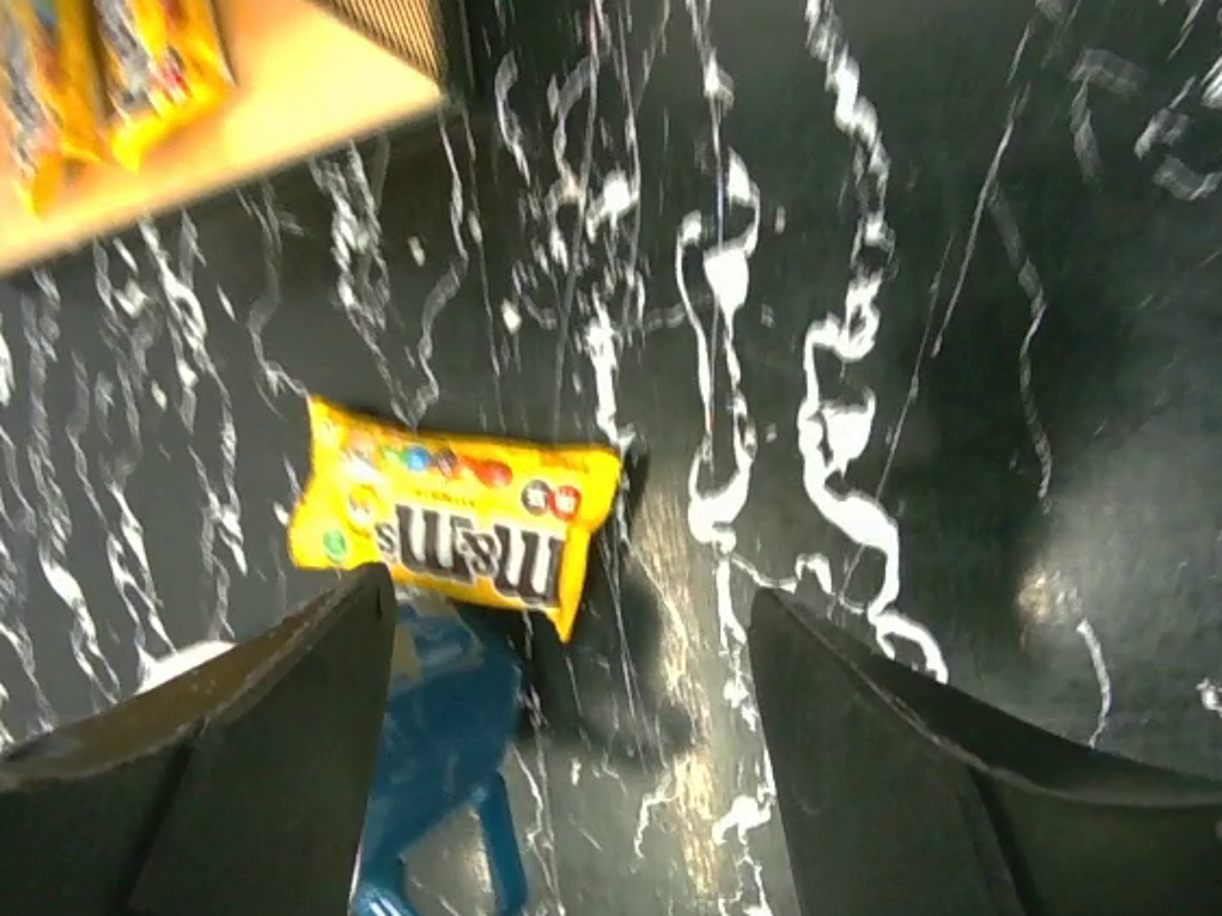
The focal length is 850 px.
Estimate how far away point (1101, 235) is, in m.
0.226
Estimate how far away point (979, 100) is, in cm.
23.6
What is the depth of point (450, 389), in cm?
32.1
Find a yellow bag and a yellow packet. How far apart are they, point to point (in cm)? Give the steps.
Yellow bag: pixel (46, 59), depth ≈ 35.0 cm
Yellow packet: pixel (469, 517), depth ≈ 29.8 cm
Offset across the image ≈ 26.4 cm
Depth offset = 35.0 - 29.8 = 5.2 cm
Straight-line distance = sqrt(offset across the image^2 + depth offset^2) = sqrt(26.4^2 + 5.2^2) = 26.9 cm
